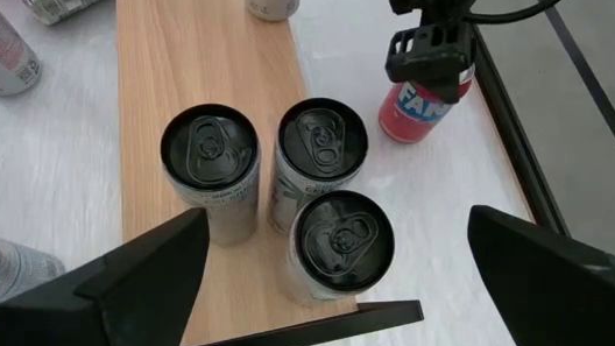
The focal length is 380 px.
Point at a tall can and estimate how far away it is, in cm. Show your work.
Pixel: (320, 149)
Edge pixels: (278, 125), (331, 190)
Size in the image = sqrt((331 - 278)**2 + (190 - 125)**2) = 84 px
Physical size ~ 5.0 cm
Distance from the camera = focal length * physical size / size in the image = 380 * 5.0 / 84 = 22.6 cm
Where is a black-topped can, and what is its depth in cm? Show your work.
Pixel: (209, 139)
Edge pixels: (168, 174), (259, 174)
Size in the image = 259 - 168 = 91 px
Physical size ~ 5.2 cm
Distance from the camera = focal length * physical size / size in the image = 380 * 5.2 / 91 = 21.7 cm
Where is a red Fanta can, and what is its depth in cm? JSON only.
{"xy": [414, 110], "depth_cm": 38.7}
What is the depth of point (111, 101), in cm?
43.4
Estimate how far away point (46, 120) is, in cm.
41.6
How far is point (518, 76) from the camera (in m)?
1.681
